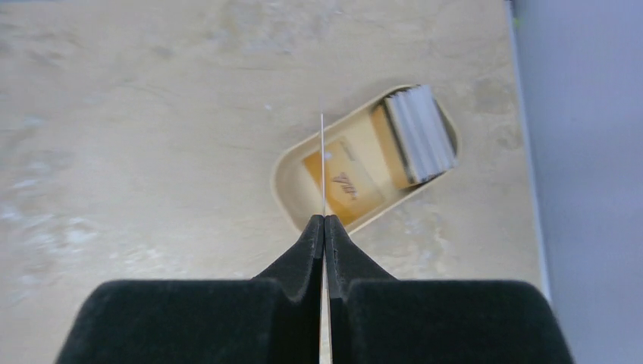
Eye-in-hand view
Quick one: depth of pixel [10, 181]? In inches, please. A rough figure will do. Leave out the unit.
14

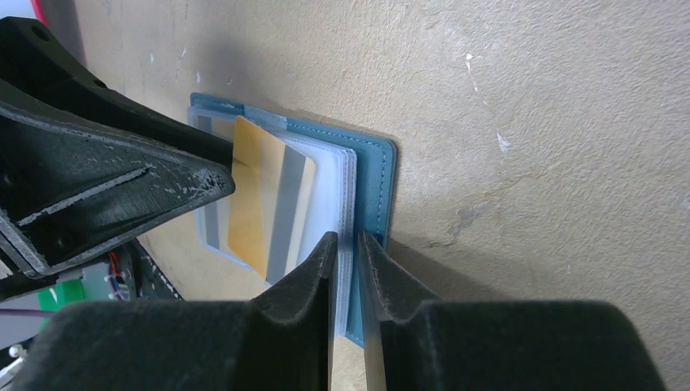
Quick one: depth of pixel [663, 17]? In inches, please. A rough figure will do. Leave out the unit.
3

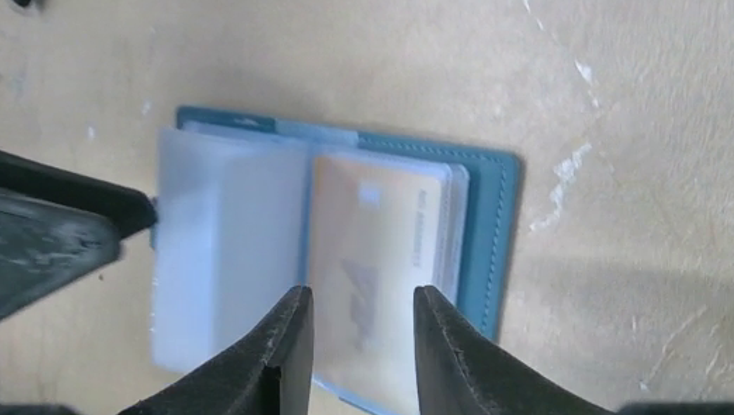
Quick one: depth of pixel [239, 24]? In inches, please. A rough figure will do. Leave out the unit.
10

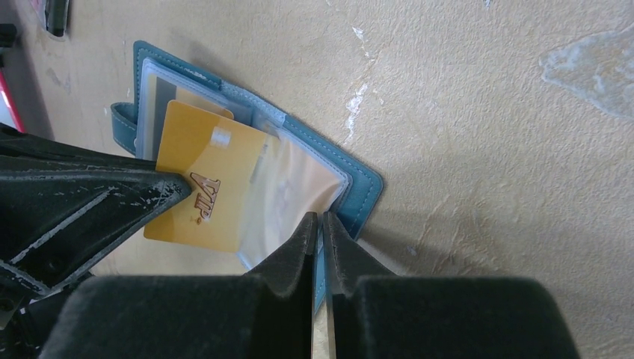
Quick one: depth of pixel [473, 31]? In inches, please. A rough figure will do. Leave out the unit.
4

